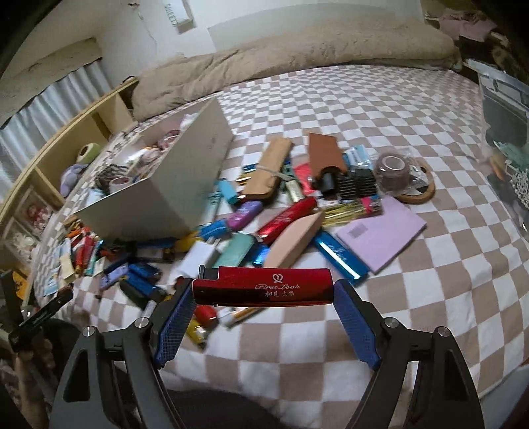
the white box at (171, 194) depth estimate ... 0.236 meters
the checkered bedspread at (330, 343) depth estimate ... 0.148 meters
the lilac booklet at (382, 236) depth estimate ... 0.193 meters
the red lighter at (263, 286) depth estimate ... 0.106 meters
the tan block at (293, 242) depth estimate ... 0.208 meters
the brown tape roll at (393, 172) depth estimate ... 0.204 meters
